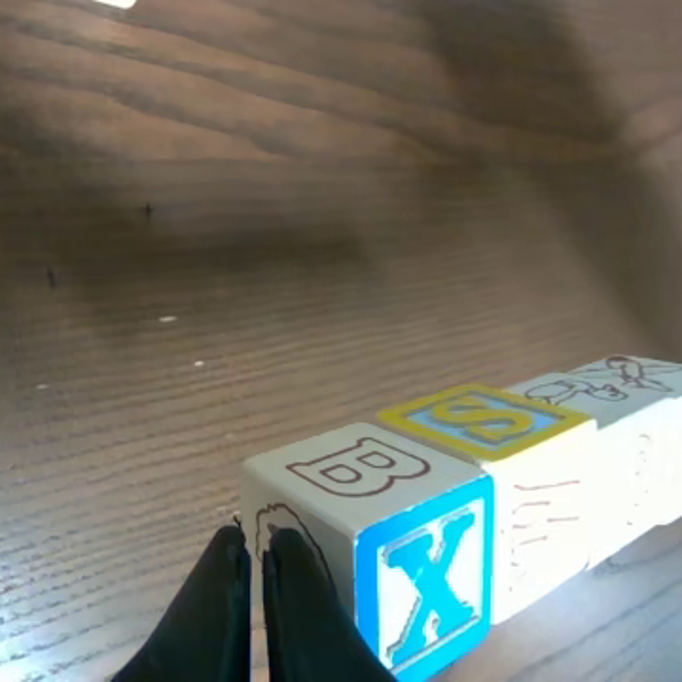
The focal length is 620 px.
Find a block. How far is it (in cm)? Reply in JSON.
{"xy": [389, 504], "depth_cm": 8.6}
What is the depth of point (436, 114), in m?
0.274
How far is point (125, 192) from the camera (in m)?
0.192
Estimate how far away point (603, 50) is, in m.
0.358
